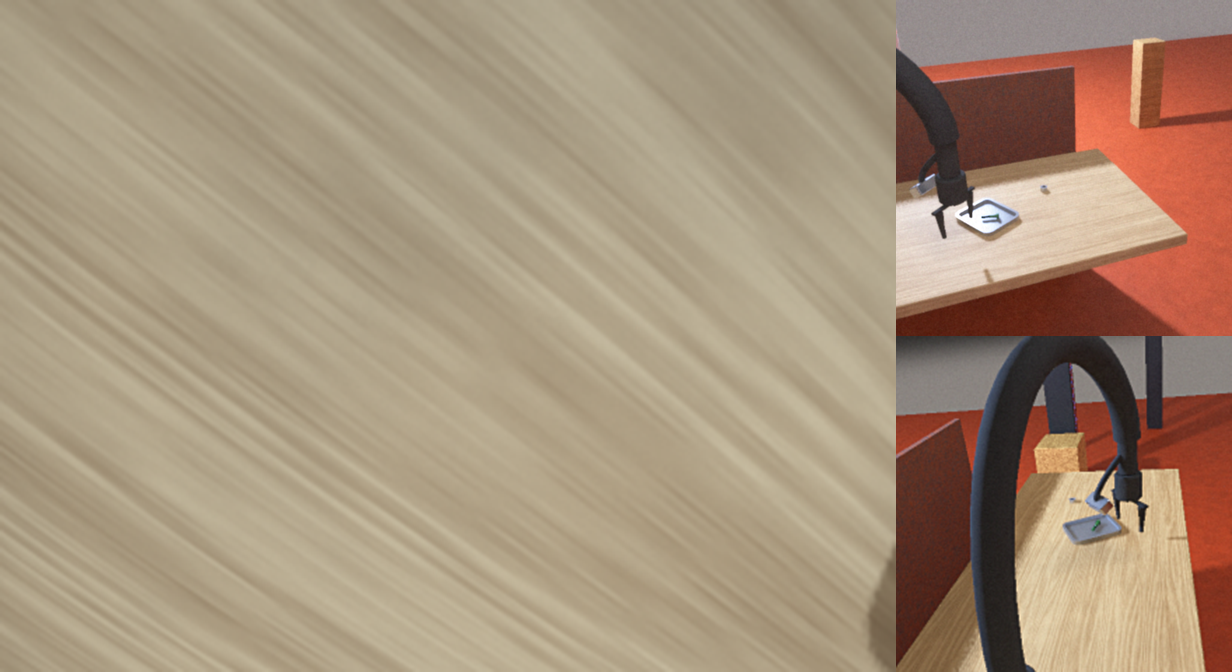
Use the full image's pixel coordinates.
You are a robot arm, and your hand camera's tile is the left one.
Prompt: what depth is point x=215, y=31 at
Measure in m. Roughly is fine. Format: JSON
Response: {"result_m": 0.13}

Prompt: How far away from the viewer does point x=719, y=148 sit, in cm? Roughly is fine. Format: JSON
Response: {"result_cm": 13}

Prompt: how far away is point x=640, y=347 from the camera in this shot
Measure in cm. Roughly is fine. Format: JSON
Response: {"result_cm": 14}

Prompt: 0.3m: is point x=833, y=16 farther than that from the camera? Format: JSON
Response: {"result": false}

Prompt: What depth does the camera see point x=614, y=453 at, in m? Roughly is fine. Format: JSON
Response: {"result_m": 0.14}

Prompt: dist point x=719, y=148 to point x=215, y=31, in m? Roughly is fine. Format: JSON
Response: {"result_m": 0.06}

